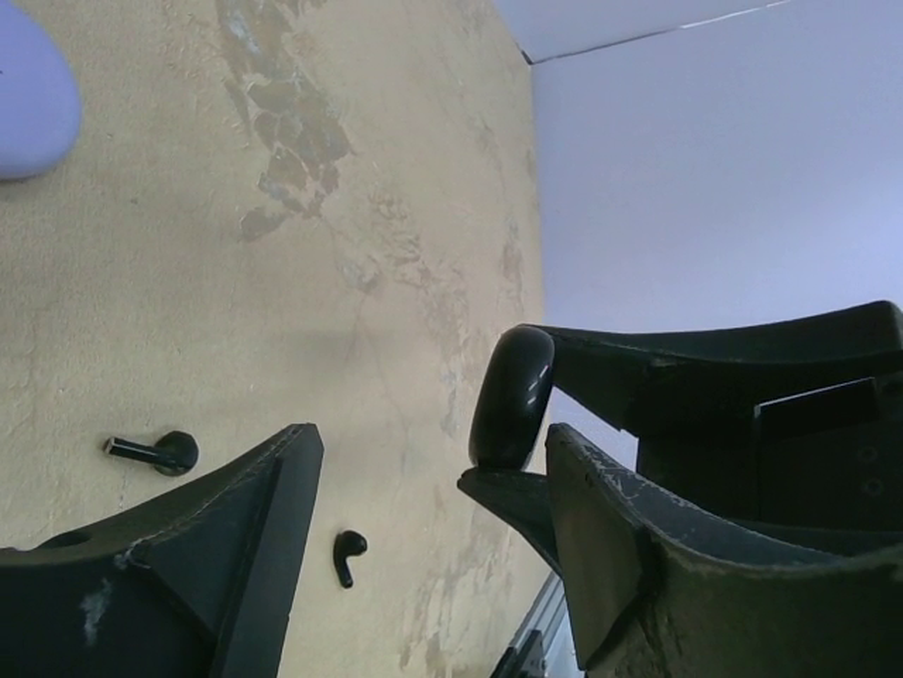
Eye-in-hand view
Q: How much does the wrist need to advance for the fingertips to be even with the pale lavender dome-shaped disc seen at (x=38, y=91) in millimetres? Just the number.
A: 72
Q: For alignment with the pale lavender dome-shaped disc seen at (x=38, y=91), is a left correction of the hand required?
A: yes
